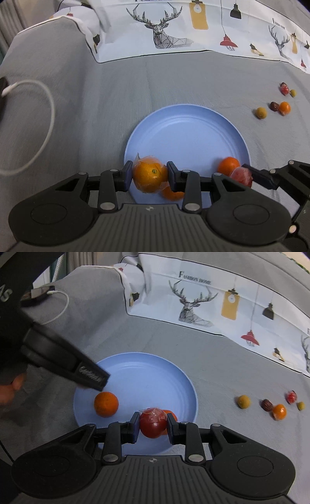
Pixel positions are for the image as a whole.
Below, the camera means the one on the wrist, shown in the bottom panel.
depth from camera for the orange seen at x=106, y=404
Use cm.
20.1 cm.

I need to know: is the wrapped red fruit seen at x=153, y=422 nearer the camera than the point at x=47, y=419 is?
Yes.

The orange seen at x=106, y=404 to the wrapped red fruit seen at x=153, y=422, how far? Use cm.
10.6 cm.

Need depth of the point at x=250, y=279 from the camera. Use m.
0.354 m.

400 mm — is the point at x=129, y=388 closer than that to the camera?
Yes.

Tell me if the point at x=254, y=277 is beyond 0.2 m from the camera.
Yes.

